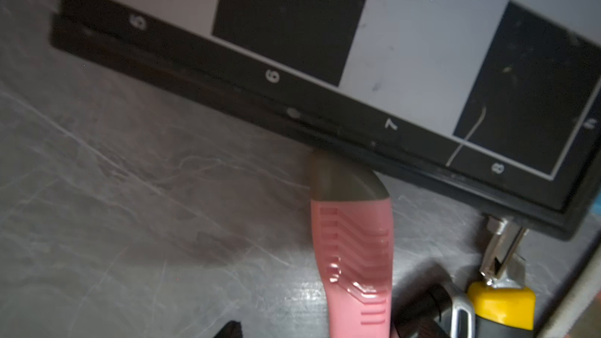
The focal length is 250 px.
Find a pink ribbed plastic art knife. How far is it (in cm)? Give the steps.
Position in the image: (351, 206)
Endpoints: (323, 286), (391, 283)
Apparent size = √((391 - 323)² + (286 - 283)²) = 68 px
Actual size ≈ 2.9 cm
Distance from the camera = focal length · actual size / apparent size = 250 · 2.9 / 68 = 10.7 cm
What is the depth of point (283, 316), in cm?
12.5
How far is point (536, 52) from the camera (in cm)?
6.9
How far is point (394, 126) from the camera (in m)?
0.072
